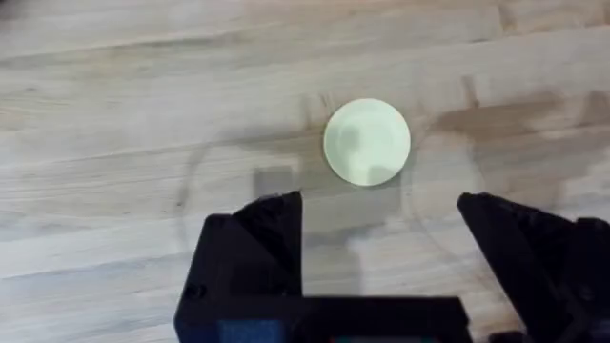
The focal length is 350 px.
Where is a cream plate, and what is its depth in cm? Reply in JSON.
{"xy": [367, 141], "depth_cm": 46.3}
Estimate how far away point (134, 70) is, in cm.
44.8
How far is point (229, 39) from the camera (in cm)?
45.4
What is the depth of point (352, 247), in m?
0.470
